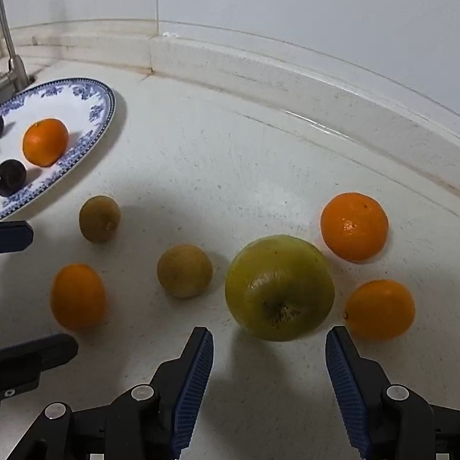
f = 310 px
Hey, how wide's the large green fruit near <279, 285> (centimetres)? A rough figure will do. Number only.
=> 5
What's the 3D distance the orange near <354, 225> to the yellow fruit near <183, 267> (centimetres)? A rough figure will do. Number only.
=> 9
Is the large green fruit near <279, 285> nearer the camera than the orange near <354, 225>, or is it the reverse?
=> large green fruit
Measure the width of the orange near <354, 225> from the image. I need it in centimetres. A rough figure will do. Number only.
=> 4
How far off is the plate near <83, 103> from the small dark fruit near <11, 175> (centimetres)? A rough figure will do. Number only.
=> 12
